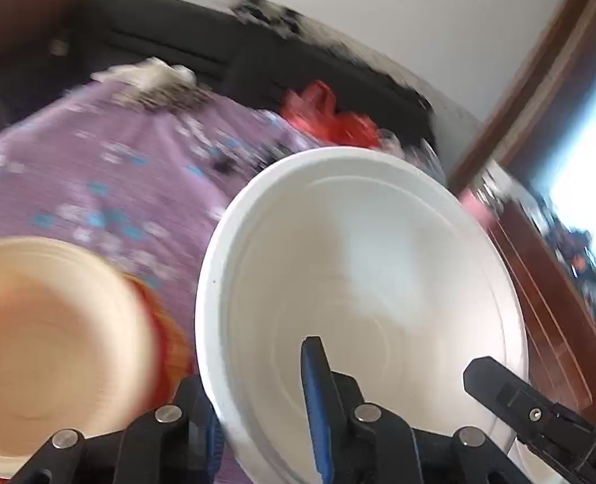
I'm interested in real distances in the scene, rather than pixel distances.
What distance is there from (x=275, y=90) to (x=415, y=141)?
709mm

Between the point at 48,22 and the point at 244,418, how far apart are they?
1781mm

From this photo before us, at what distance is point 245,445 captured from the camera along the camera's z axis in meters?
0.077

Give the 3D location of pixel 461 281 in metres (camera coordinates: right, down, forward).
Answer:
(0.083, 0.019, 0.160)

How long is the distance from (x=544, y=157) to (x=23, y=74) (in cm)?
228.4

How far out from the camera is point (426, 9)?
54.88 inches

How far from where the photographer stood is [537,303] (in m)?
0.968

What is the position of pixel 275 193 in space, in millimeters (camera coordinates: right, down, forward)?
(-8, -18, 124)

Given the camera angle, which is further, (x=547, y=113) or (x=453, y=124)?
(x=453, y=124)

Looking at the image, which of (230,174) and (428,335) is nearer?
(428,335)

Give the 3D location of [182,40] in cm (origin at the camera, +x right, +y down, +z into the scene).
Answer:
(-47.7, -88.4, 124.8)

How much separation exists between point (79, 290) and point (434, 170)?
137.3 centimetres

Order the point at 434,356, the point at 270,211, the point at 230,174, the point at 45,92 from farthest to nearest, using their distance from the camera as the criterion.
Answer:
the point at 45,92 > the point at 230,174 > the point at 434,356 > the point at 270,211

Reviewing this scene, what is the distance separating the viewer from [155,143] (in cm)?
46.0

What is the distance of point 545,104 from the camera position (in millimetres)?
1198

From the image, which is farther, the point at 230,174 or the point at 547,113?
the point at 547,113

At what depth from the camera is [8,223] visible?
0.241 meters

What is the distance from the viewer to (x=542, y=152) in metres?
1.325

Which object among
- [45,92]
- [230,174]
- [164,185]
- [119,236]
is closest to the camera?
[119,236]

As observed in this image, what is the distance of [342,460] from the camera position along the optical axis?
6.5cm

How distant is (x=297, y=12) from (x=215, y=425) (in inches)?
68.24

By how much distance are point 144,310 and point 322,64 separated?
1.499 meters

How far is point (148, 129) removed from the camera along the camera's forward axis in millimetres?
477
